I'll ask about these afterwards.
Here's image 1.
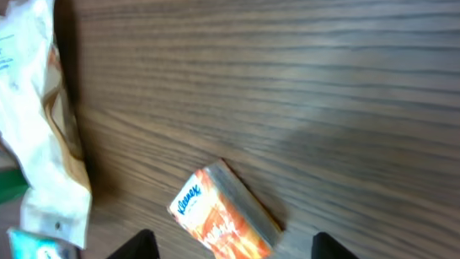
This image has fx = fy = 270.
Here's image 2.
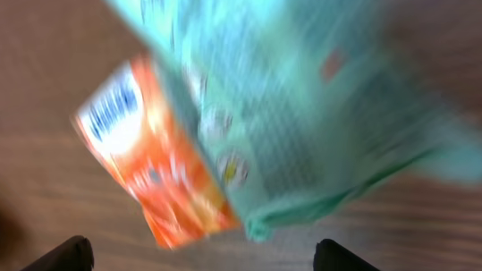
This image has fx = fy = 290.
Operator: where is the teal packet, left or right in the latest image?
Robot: right
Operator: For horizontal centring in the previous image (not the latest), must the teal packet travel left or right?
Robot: right
